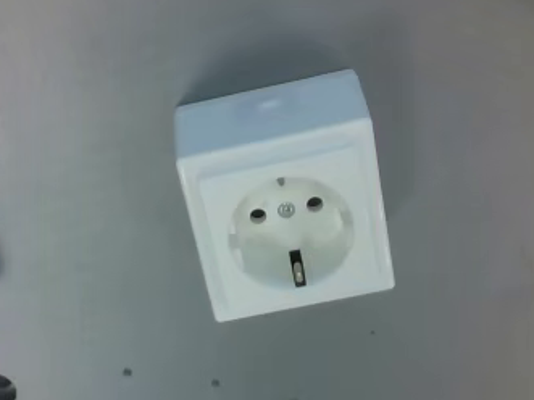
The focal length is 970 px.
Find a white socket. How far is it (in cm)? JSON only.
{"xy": [278, 160], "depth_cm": 29.4}
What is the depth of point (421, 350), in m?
0.39
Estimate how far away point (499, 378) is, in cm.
39.6
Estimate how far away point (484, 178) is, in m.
0.35
